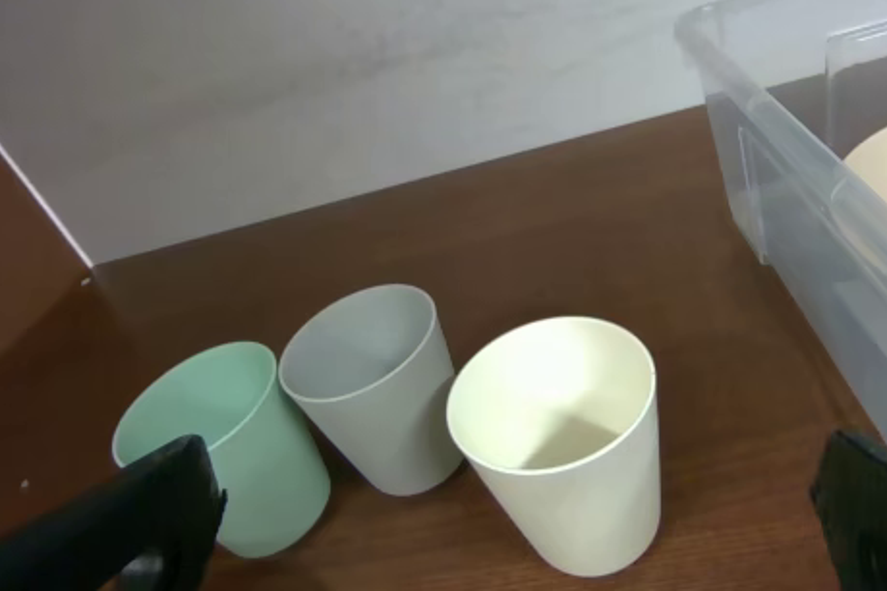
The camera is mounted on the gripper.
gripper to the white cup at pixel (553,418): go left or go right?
Right, no doubt.
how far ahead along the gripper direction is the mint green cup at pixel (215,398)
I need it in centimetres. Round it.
Approximately 18cm.
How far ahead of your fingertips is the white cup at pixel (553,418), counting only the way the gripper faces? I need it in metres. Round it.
It's 0.14m.
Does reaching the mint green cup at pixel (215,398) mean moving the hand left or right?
From what I can see, left.
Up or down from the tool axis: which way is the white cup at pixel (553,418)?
It's down in the gripper's frame.
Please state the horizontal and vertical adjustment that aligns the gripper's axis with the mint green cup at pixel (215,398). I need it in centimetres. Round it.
The gripper should go 16cm left and 14cm down.
